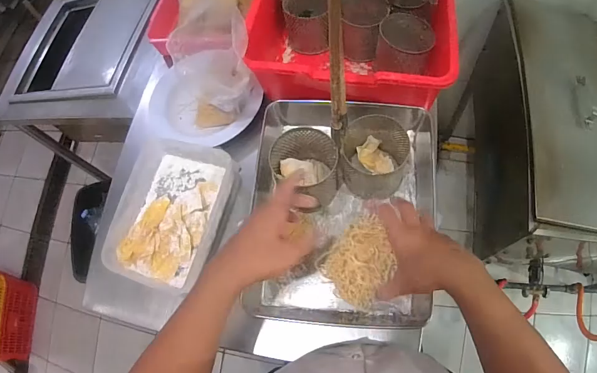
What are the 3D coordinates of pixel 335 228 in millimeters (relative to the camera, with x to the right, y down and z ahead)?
(59, 67, 610)

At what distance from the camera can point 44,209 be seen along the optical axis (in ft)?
5.558

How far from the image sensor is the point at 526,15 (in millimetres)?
730

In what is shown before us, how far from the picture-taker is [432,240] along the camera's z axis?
418 mm

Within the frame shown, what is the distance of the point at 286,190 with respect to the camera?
18.09 inches

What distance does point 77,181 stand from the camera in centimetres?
164.8

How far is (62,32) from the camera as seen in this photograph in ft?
3.041

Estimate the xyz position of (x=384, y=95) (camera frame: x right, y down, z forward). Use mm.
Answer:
(158, -169, 691)

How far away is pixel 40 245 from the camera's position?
1.628 m

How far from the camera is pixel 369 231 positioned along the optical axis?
0.517 meters

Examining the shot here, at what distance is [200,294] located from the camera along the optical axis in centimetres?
38.0

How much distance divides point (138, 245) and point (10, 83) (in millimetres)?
744

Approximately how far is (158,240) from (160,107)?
10.23 inches

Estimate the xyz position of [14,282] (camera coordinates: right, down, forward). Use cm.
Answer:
(-131.0, 42.0, 137.8)
